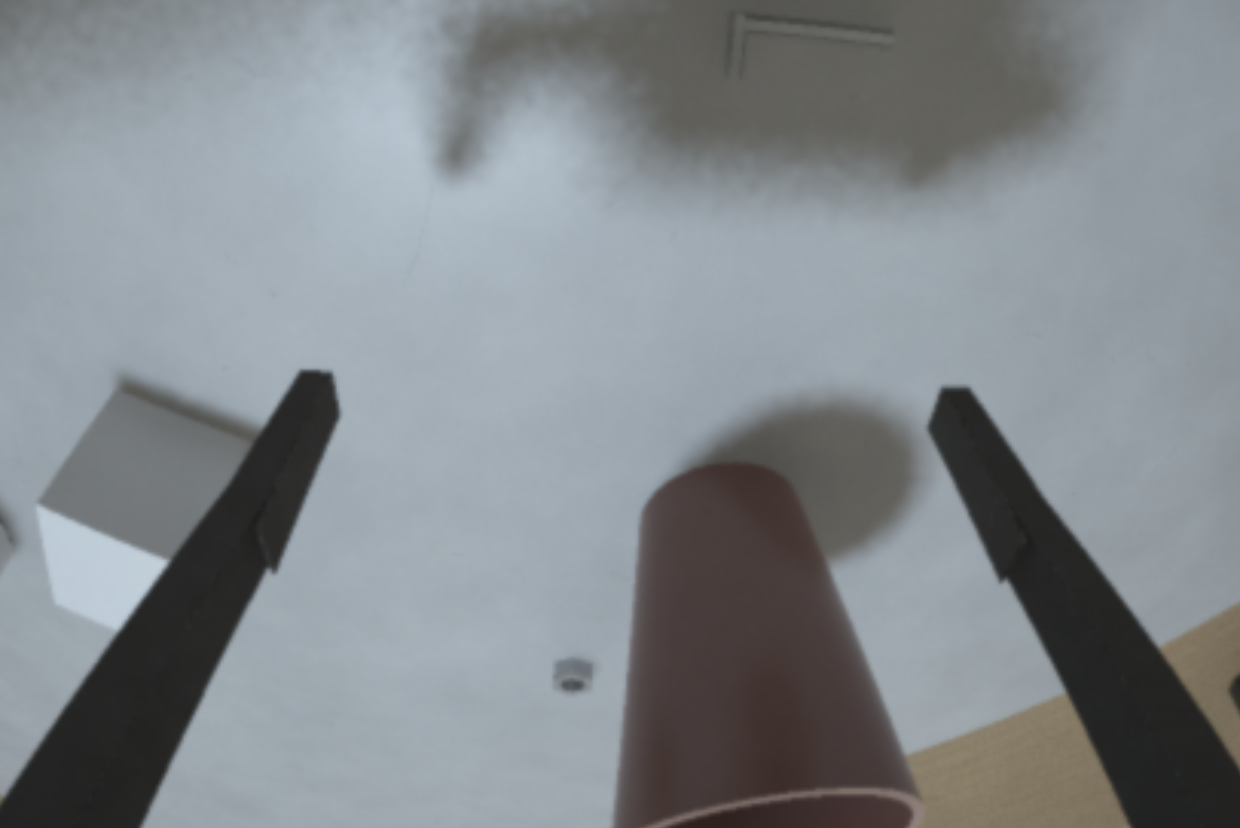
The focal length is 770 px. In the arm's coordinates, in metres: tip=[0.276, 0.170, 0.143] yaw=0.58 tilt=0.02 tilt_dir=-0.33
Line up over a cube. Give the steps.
Cube: pixel (129, 502)
Spot straight below the gripper: (624, 213)
Gap right in the picture ≈ -0.141 m
Gap up in the picture ≈ -0.073 m
Picture right, in the arm's axes = (cos(yaw), sin(yaw)) = (cos(0.58), sin(0.58)) = (0.836, 0.548)
Picture up, in the arm's axes = (-sin(yaw), cos(yaw)) = (-0.548, 0.836)
Move = gap right × picture right + gap up × picture up = -0.141 × (0.836, 0.548) + (-0.073) × (-0.548, 0.836) = (-0.078, -0.138) m
New position = tip + move = (0.276, 0.170) + (-0.078, -0.138) = (0.198, 0.032) m
Distance to move = √((-0.078)² + (-0.138)²) = 0.159 m
Lined up already (within 0.02 m)? 0.159 ≥ 0.02, so no
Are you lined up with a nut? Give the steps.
Nut: pixel (572, 676)
Spot straight below the gripper: (624, 213)
Gap right in the picture ≈ -0.010 m
Gap up in the picture ≈ -0.199 m
Picture right, in the arm's axes = (cos(yaw), sin(yaw)) = (cos(0.58), sin(0.58)) = (0.836, 0.548)
Picture up, in the arm's axes = (-sin(yaw), cos(yaw)) = (-0.548, 0.836)
Move = gap right × picture right + gap up × picture up = -0.010 × (0.836, 0.548) + (-0.199) × (-0.548, 0.836) = (0.101, -0.172) m
New position = tip + move = (0.276, 0.170) + (0.101, -0.172) = (0.377, -0.002) m
Distance to move = √(0.101² + (-0.172)²) = 0.199 m
Lined up (within 0.02 m)? 0.199 ≥ 0.02, so no
